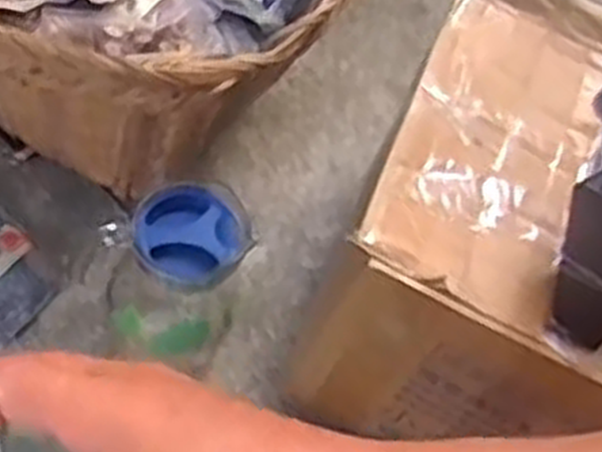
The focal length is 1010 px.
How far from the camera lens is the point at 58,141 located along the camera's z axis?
0.927 metres

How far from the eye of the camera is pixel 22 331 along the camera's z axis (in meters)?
0.939

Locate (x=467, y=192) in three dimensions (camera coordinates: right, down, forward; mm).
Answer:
(121, -28, 787)

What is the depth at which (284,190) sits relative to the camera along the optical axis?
3.610 ft

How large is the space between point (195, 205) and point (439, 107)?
0.213 meters

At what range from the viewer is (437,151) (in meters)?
0.790

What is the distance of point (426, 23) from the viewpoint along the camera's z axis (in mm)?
1247

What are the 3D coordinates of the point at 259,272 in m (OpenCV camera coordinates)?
(-0.046, 0.046, 1.061)

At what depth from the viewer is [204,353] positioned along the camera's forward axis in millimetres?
913

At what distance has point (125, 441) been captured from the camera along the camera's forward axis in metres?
0.331

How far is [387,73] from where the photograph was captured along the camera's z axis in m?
1.180

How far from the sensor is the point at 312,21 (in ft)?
2.705

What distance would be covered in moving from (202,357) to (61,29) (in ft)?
1.093

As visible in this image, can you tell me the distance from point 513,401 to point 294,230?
35.3cm

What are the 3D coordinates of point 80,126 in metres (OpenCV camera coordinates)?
(-0.196, -0.087, 0.874)
